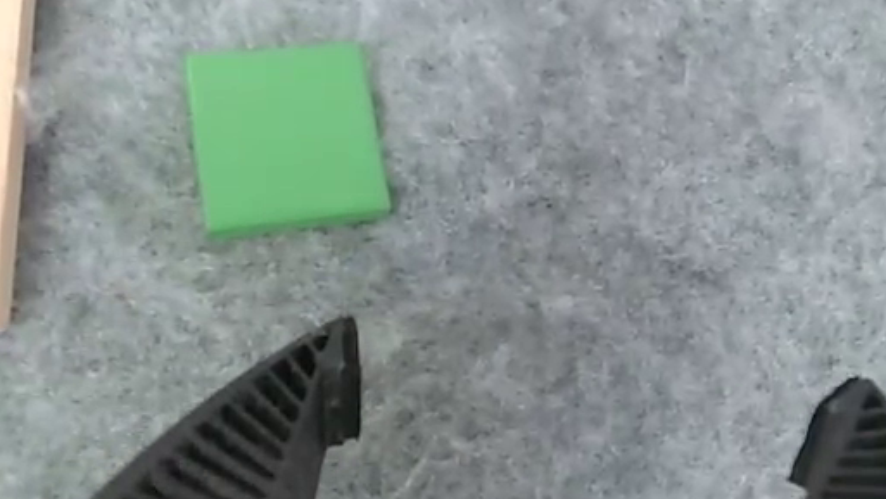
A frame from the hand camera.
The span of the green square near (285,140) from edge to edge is 4cm.
